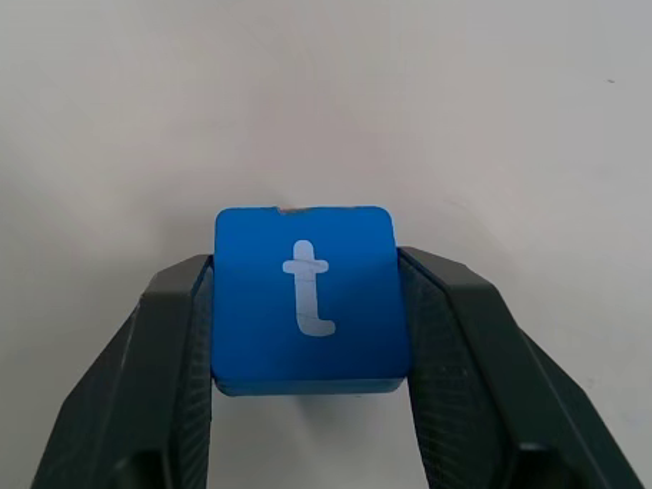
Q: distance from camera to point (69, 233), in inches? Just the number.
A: 4.6
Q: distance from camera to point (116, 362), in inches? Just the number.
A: 2.7
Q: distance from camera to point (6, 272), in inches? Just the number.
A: 4.4
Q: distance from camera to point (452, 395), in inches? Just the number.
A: 2.9
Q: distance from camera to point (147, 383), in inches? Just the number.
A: 2.5
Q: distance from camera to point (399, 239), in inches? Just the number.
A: 4.9
